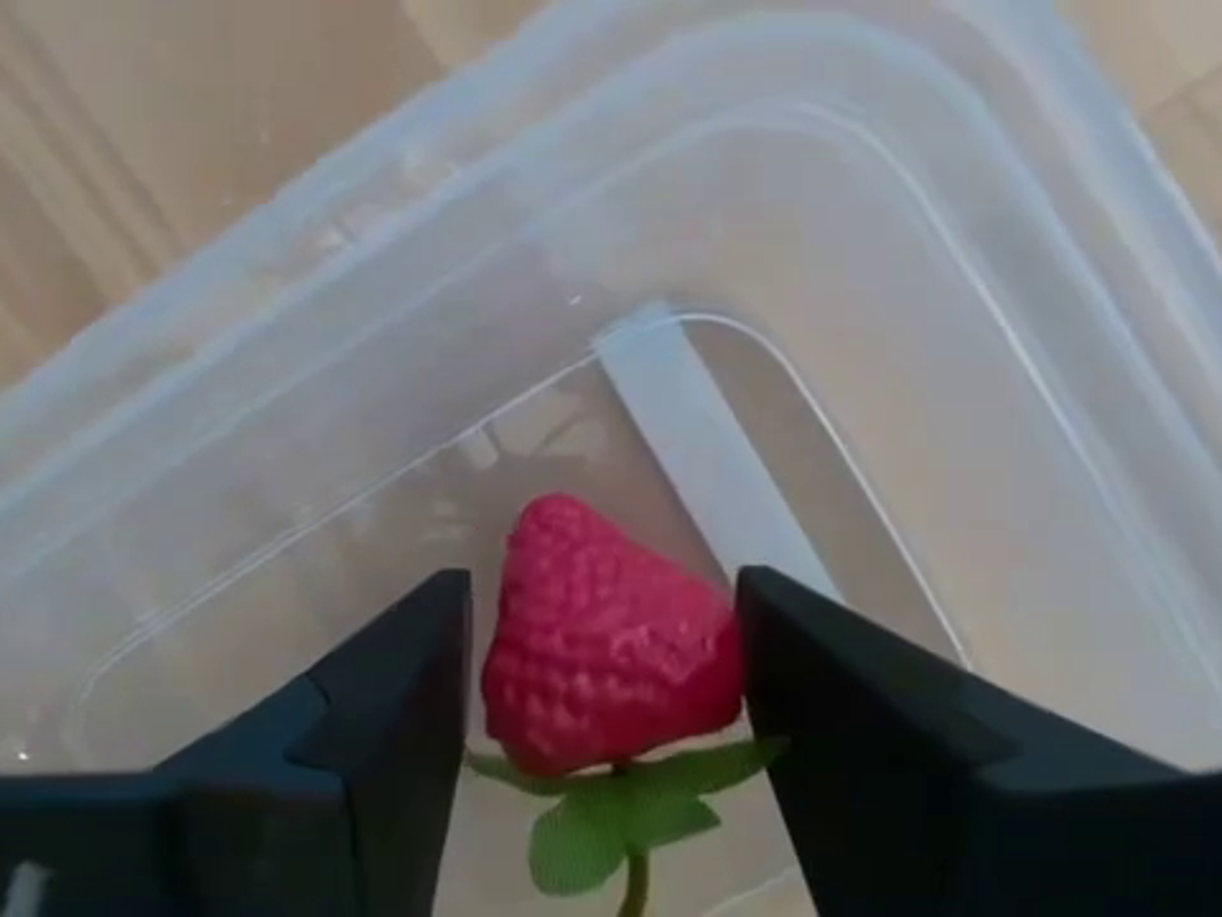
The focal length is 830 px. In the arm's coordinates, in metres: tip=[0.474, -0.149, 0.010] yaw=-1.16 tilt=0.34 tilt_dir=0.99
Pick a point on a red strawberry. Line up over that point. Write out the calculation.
Red strawberry: at (612, 678)
Spot straight below the gripper: (607, 606)
Gap right in the picture ≈ 0.002 m
Gap up in the picture ≈ -0.004 m
Picture right, in the arm's axes = (cos(yaw), sin(yaw)) = (cos(-1.16), sin(-1.16)) = (0.399, -0.917)
Picture up, in the arm's axes = (-sin(yaw), cos(yaw)) = (0.917, 0.399)
Move = gap right × picture right + gap up × picture up = 0.002 × (0.399, -0.917) + (-0.004) × (0.917, 0.399) = (-0.003, -0.003) m
Target = tip + move = (0.474, -0.149) + (-0.003, -0.003) = (0.471, -0.152) m
Length of the move = √((-0.003)² + (-0.003)²) = 0.004 m
Lined up already (within 0.02 m)? 0.004 < 0.02, so yes
